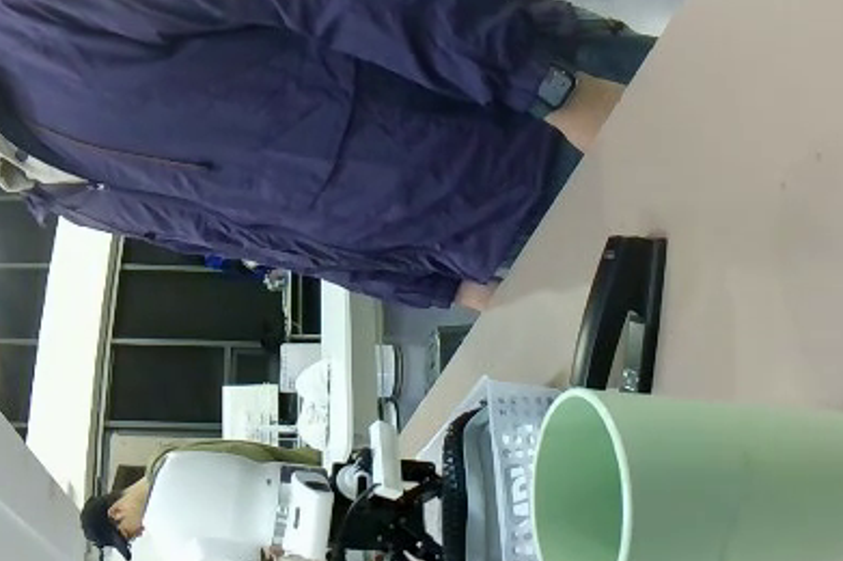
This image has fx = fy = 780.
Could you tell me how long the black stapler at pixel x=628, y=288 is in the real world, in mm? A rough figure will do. About 86 millimeters.
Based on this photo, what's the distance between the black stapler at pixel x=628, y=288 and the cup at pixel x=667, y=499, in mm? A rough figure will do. About 288 millimeters.
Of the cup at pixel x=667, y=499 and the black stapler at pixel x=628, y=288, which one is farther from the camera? The black stapler.
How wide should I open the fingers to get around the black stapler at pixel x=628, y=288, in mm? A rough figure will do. About 53 millimeters.
